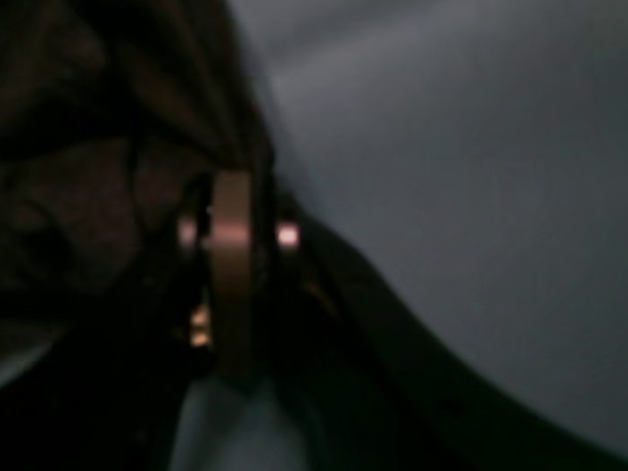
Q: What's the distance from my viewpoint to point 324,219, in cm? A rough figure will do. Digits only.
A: 14
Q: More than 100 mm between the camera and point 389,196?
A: yes
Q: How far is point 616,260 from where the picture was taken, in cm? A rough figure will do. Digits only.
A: 12
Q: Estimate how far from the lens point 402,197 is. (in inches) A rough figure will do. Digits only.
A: 5
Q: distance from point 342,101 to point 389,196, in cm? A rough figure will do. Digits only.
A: 3
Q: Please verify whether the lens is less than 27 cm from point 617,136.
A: yes
